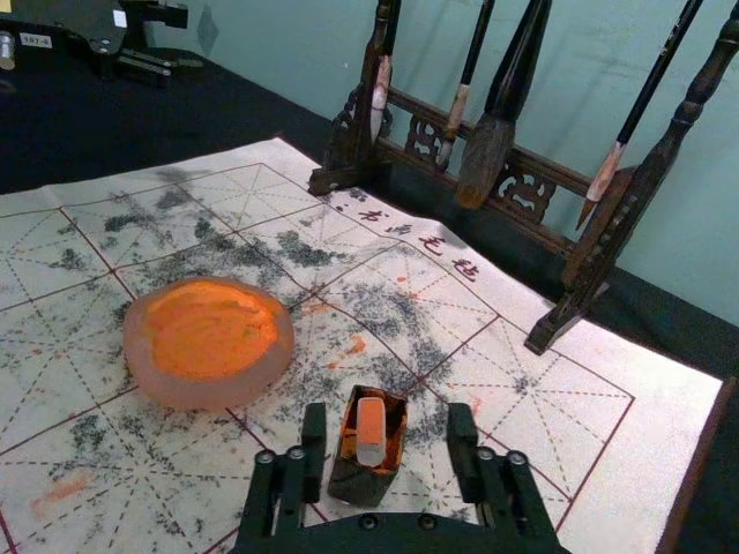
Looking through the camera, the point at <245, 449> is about 22.5 cm away.
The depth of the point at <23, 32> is 31.5 cm.
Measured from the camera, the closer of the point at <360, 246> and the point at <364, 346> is the point at <364, 346>.
